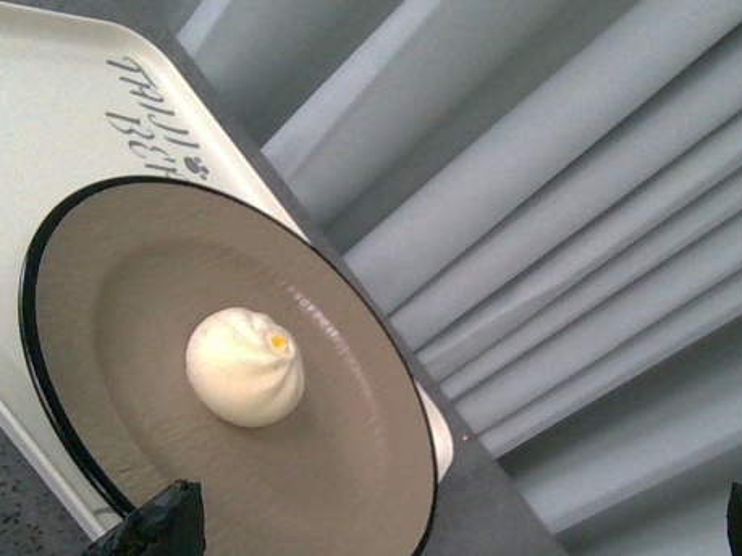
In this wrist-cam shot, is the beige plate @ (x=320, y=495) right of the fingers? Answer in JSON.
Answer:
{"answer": false}
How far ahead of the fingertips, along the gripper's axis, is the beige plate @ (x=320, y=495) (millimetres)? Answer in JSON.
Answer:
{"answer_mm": 154}
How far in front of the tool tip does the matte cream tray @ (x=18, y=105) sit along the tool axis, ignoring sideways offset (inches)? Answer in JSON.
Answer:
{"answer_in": 11.7}
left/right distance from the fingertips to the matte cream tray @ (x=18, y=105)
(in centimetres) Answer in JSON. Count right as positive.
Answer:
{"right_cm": -22.0}
